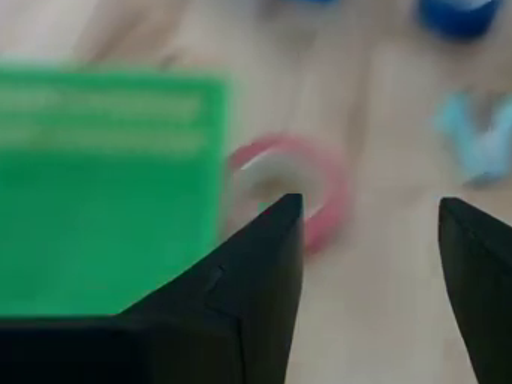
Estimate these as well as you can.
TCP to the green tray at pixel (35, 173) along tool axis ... 13.0 cm.
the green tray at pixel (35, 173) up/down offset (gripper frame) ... Down 5.0 cm.
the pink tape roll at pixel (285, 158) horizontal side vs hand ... Left.
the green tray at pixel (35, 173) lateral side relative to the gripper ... Left.
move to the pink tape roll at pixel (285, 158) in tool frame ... Left 3.3 cm, down 4.4 cm and forward 13.6 cm.
